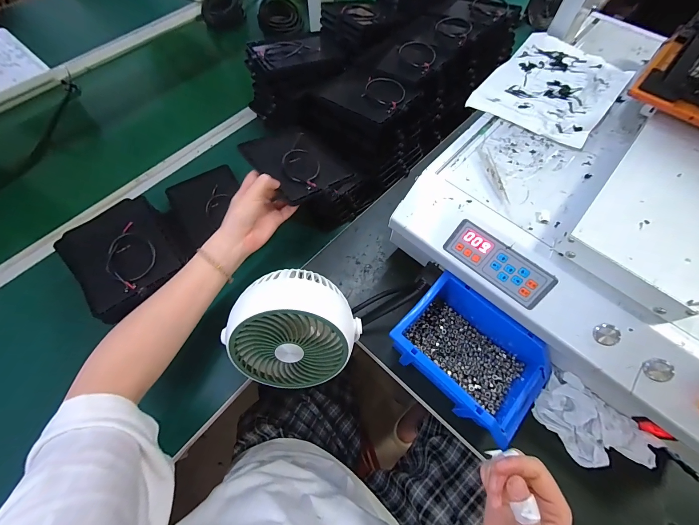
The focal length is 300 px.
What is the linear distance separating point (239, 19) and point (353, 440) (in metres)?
1.153

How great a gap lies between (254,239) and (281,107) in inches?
12.65

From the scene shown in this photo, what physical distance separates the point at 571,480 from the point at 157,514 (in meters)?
0.464

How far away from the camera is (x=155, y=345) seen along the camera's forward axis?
33.3cm

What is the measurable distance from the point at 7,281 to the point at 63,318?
0.103 m

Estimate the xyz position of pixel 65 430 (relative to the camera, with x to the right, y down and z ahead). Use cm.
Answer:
(-24.9, 14.7, 26.1)

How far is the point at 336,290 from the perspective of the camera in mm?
345

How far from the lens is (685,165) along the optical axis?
0.338 meters

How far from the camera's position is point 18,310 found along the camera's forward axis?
0.476 m

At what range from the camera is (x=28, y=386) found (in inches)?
17.86

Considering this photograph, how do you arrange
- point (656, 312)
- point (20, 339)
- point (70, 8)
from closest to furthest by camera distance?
1. point (656, 312)
2. point (20, 339)
3. point (70, 8)

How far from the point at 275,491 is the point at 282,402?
0.301 metres

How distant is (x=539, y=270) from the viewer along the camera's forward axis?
12.50 inches

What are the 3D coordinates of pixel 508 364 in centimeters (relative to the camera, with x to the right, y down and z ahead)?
(21.3, 13.6, 39.8)

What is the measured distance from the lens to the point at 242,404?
0.628 meters

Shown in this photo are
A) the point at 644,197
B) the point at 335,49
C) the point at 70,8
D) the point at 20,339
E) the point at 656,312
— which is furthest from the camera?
the point at 70,8

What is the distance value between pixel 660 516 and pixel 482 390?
0.758 feet

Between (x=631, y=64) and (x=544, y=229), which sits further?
(x=631, y=64)

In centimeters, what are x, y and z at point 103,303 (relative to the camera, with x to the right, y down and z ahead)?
(-30.1, 5.0, 36.4)

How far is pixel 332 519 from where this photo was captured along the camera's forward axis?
1.094 feet

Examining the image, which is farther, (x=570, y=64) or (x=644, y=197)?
(x=570, y=64)

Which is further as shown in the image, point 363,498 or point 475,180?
point 363,498

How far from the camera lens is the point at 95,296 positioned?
0.370 metres
